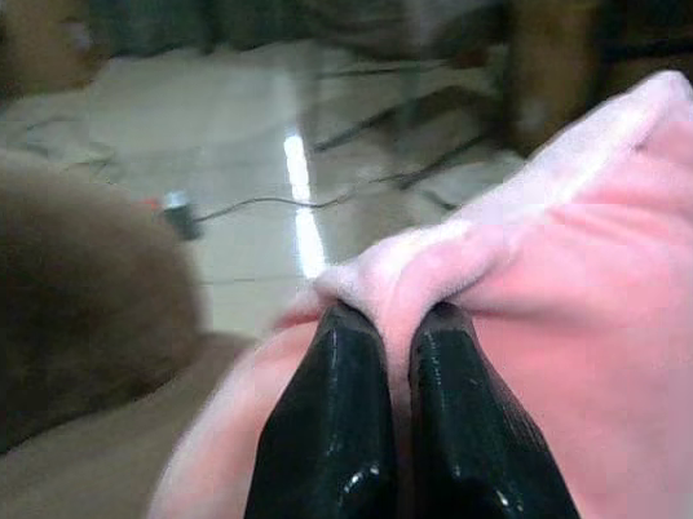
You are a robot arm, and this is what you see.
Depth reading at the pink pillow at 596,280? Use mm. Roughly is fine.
119 millimetres
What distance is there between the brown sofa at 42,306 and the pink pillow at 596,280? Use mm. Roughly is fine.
514 millimetres
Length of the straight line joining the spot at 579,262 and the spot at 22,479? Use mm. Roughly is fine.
598 millimetres
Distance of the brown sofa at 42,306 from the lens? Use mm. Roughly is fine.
498 millimetres
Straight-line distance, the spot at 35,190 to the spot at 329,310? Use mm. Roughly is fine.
510 millimetres
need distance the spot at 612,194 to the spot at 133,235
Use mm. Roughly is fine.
497 millimetres
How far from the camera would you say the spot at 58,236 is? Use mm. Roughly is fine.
495 millimetres
